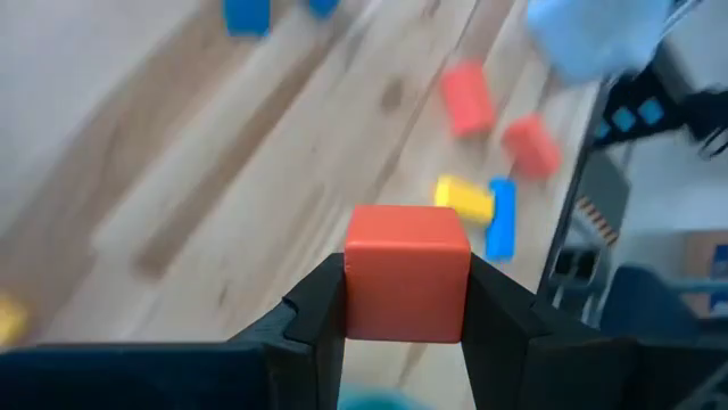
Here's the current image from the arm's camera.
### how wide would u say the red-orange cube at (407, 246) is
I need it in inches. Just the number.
1.2

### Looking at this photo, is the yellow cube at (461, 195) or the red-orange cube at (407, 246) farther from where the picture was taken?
yellow cube

